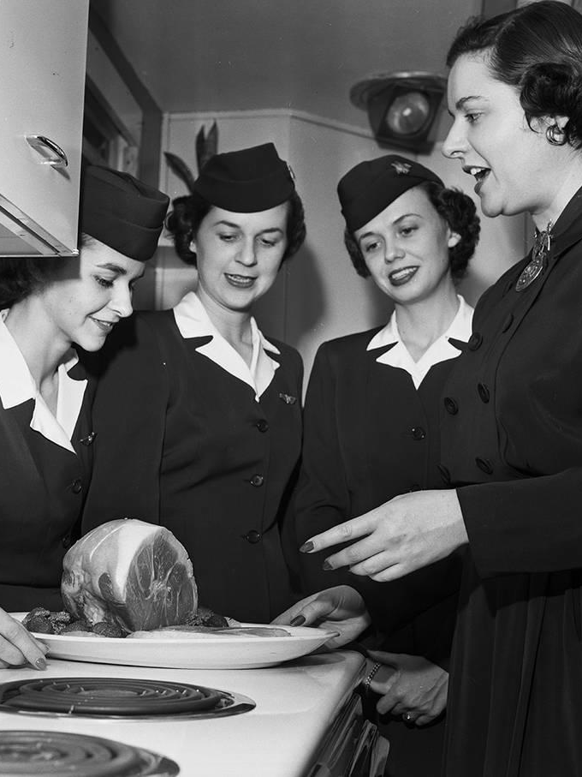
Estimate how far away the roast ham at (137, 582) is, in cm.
136.1
